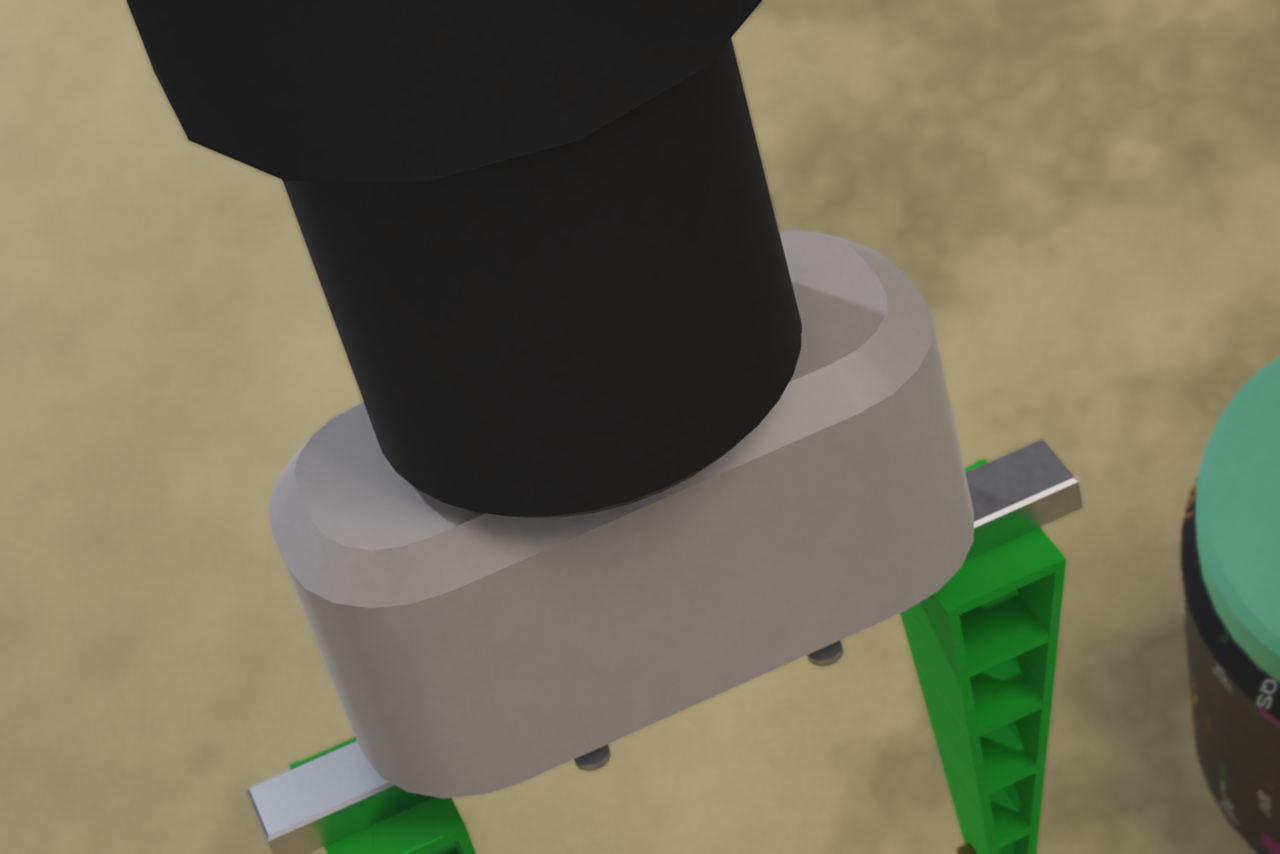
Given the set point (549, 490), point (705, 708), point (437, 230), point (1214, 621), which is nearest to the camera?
point (437, 230)

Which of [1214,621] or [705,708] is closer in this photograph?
[1214,621]

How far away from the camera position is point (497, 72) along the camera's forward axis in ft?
1.059

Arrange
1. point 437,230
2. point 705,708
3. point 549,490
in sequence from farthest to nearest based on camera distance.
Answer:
1. point 705,708
2. point 549,490
3. point 437,230

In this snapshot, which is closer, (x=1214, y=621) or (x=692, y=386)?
(x=692, y=386)

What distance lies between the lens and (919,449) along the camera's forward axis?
0.397 metres

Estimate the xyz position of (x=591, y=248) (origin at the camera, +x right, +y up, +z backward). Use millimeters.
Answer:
(-5, 20, -350)

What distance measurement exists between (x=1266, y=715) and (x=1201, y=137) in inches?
7.58

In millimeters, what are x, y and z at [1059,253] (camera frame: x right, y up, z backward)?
(93, 39, -694)

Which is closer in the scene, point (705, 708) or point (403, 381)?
point (403, 381)

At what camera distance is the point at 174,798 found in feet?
2.189

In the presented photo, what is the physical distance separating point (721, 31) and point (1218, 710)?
0.896 feet

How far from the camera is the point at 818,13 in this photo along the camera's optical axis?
0.738 metres

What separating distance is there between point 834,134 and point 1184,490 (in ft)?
0.405

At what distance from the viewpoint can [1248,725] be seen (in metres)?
0.560

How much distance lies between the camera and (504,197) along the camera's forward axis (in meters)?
0.343

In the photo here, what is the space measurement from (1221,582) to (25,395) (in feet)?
1.011

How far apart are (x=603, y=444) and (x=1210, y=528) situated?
0.207m

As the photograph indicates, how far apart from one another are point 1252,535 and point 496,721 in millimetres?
195

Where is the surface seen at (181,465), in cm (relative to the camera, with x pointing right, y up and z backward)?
(-10.4, -0.9, -70.9)

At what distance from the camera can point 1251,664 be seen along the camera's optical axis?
1.800 ft

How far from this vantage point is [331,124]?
32.8 centimetres

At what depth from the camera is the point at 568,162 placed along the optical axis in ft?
1.123
